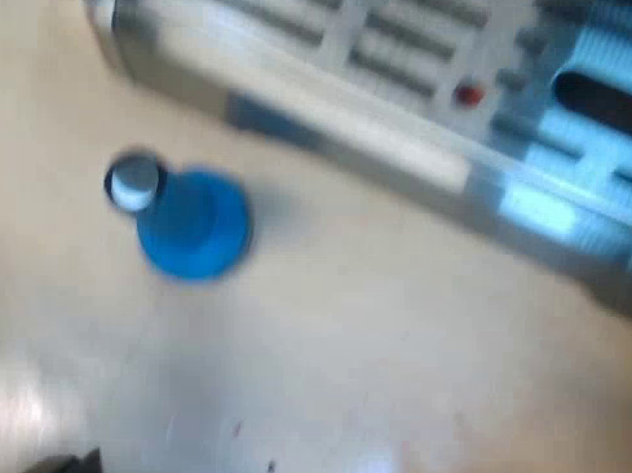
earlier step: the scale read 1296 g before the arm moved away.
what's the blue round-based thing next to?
it's next to a silvery metal unit with a slotted top.
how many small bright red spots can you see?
there's just one small red spot.
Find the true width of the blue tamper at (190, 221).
0.050 metres
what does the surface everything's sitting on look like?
it's a pale, smooth, slightly shiny tabletop.
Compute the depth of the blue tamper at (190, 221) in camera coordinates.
0.327 metres
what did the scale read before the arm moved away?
it read 1296 g.
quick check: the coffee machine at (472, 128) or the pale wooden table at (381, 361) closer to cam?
the coffee machine
